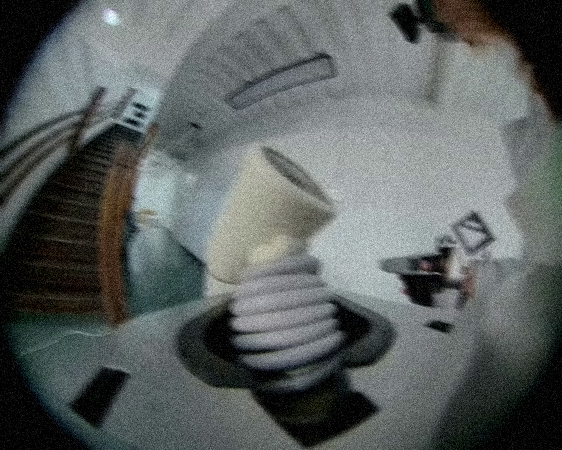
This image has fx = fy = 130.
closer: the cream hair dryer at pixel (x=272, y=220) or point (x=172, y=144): The cream hair dryer at pixel (x=272, y=220).
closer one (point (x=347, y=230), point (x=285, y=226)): Point (x=285, y=226).
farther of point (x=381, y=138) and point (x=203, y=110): Point (x=203, y=110).
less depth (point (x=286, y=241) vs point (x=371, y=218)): Point (x=286, y=241).
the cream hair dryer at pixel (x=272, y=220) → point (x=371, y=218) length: 1062 mm.
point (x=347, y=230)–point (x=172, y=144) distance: 4256 mm.
